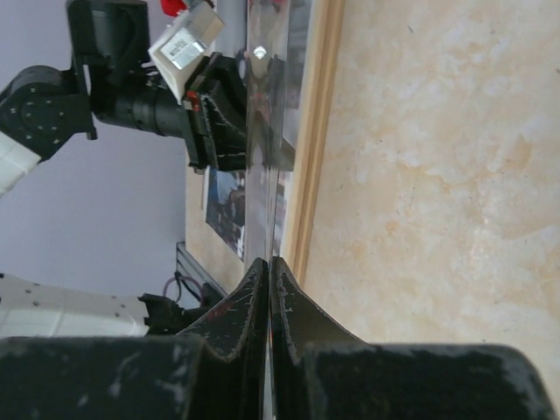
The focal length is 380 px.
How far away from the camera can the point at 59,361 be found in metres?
0.032

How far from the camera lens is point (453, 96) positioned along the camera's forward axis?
0.832 ft

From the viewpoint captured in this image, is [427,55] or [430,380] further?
[427,55]

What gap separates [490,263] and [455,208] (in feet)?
0.139

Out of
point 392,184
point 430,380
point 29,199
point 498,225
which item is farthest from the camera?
point 29,199

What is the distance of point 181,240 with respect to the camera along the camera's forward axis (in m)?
0.906

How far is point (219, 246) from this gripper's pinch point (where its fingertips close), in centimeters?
51.6

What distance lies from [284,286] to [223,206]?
51.8cm

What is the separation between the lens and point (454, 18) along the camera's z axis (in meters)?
0.249

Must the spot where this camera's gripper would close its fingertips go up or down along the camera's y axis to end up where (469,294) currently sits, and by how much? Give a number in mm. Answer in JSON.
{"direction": "down", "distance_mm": 35}

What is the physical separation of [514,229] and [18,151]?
407 millimetres

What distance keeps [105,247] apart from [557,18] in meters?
0.837

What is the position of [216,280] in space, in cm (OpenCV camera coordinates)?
(-11.5, 12.7, 68.3)

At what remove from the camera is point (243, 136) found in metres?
0.371

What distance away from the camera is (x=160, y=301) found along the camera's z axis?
585 millimetres

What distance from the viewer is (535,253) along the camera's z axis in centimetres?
21.5

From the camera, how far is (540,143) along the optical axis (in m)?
0.209

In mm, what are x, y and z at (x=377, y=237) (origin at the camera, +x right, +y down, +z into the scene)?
(83, 24, 324)

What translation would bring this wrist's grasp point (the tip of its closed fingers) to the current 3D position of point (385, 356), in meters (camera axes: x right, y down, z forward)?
(0.013, -0.009, -0.116)

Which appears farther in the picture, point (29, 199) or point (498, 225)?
point (29, 199)

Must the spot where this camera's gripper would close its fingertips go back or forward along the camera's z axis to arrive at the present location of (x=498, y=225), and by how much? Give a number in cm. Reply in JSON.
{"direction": "forward", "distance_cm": 8.4}

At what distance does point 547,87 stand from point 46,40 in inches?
30.87

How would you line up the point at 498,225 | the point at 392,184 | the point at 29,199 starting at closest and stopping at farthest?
1. the point at 498,225
2. the point at 392,184
3. the point at 29,199

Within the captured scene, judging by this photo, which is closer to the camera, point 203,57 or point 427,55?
point 427,55

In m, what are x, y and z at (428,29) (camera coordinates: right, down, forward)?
(0.105, -0.128, 0.268)

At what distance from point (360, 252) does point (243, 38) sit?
0.344 meters

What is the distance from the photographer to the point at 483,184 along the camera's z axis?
239 mm
